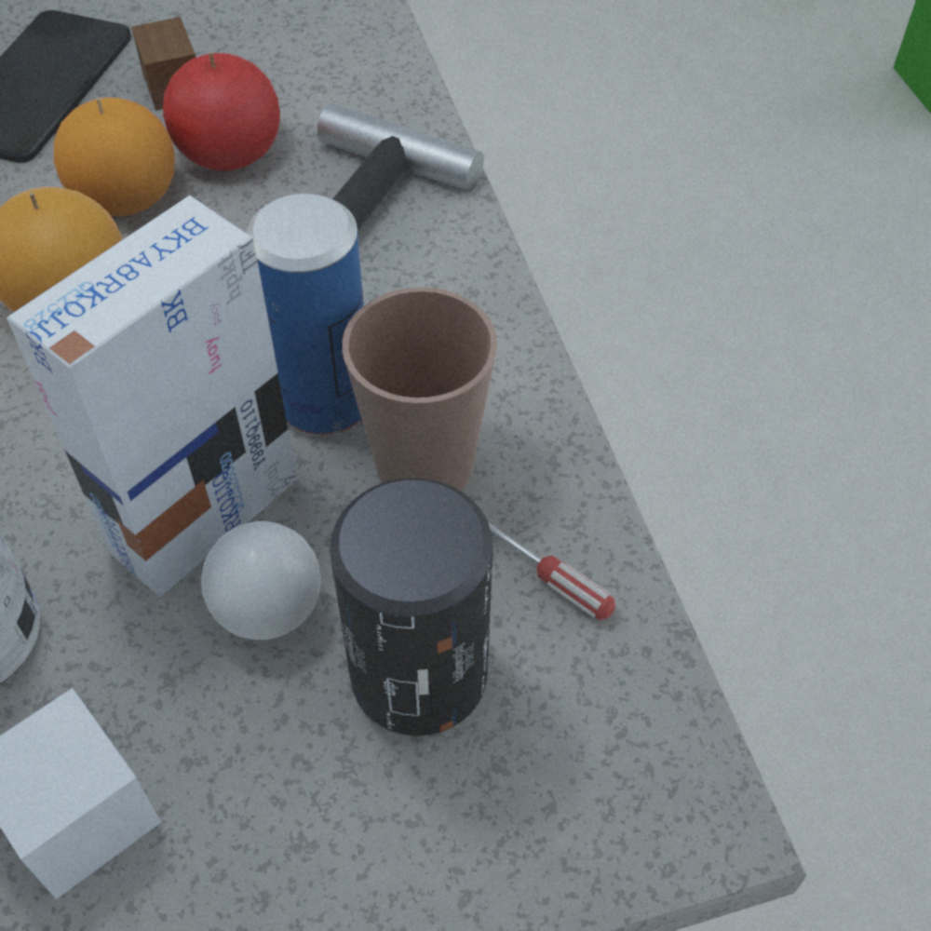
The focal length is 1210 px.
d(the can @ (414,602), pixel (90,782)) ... 158 mm
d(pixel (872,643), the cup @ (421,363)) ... 985 mm
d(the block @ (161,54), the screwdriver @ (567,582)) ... 472 mm
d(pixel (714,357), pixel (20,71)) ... 1087 mm
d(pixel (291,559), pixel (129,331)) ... 137 mm
